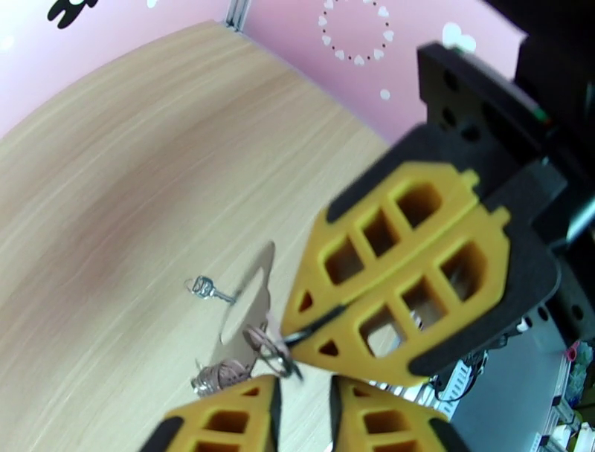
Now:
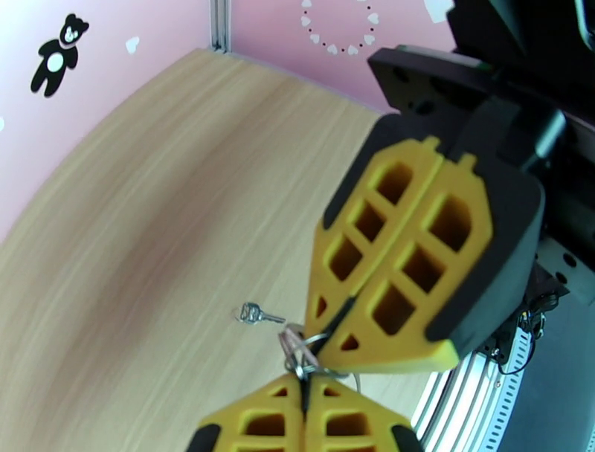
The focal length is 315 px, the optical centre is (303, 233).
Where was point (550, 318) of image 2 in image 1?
[492, 357]
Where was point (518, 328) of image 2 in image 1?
[459, 359]
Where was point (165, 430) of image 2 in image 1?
[97, 388]
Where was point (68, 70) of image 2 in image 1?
[86, 7]
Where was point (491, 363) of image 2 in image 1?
[428, 387]
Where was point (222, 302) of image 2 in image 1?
[177, 269]
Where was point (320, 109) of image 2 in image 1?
[313, 108]
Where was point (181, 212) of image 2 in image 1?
[157, 173]
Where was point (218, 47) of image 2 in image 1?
[231, 24]
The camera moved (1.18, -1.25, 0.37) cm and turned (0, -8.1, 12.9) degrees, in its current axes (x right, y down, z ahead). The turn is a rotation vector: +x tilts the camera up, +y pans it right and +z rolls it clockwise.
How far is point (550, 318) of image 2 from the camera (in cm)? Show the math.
Same point in image 1: (492, 357)
Lens distortion: too large to triangulate
Estimated depth ≈ 39.9 cm
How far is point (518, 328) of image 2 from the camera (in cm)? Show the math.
Same point in image 1: (459, 359)
Lens distortion: too large to triangulate
Estimated depth ≈ 38.7 cm
